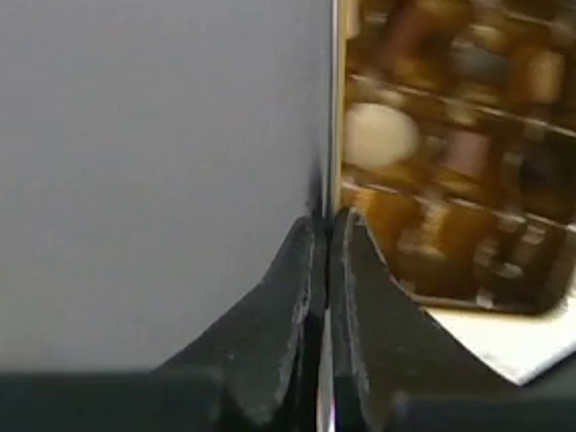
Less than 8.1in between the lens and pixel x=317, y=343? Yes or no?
Yes.
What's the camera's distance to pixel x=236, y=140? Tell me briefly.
Depth: 5.6in.
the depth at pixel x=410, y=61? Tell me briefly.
Depth: 13.2in.
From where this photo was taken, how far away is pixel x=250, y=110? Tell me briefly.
About 5.4in.
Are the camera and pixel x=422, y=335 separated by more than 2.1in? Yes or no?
Yes.
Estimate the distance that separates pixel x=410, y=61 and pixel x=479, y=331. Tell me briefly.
That's roughly 6.6in.
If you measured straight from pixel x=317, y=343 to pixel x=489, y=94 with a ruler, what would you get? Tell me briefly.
Somewhere around 11.2in.
